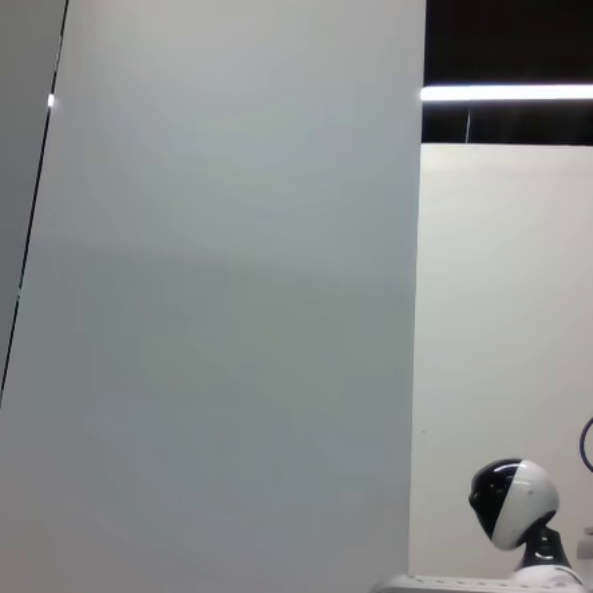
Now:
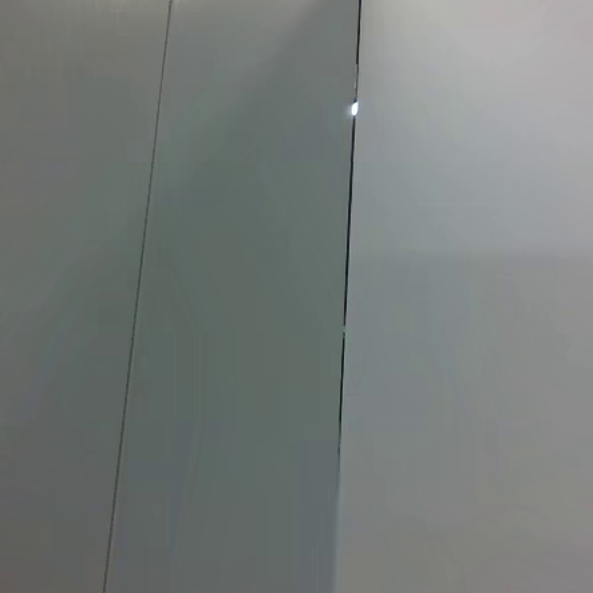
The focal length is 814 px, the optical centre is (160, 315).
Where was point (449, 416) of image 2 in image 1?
[109, 418]
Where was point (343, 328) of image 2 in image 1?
[14, 314]
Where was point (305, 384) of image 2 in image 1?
out of view
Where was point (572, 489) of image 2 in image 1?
[215, 499]
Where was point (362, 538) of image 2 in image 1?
[2, 546]
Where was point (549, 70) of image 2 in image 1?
[245, 79]
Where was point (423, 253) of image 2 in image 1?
[106, 245]
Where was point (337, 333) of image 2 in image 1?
[6, 320]
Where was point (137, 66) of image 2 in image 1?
out of view
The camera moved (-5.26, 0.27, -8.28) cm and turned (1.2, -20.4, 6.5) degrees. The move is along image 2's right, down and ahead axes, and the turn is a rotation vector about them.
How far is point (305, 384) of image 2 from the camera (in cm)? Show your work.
Same point in image 1: out of view, so can't triangulate
Depth by eye ≈ 81.5 cm
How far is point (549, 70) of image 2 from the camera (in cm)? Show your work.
Same point in image 1: (245, 79)
Lens distortion: small
Corrected for the turn = (245, 79) rotated by (-1.2, 20.4, -6.5) degrees = (530, 48)
Disparity in y = 48 − 70 = -22 px
Pixels from centre = 48 − 315 = -267 px
Depth = (focal length × move down − pixels from centre × move ahead) ÷ disparity = (814 × 0.27 − (-267) × (-8.28)) ÷ (-22) = (219.78 − 2210.76) ÷ (-22) = -1990.98 ÷ (-22) = 90.5 cm
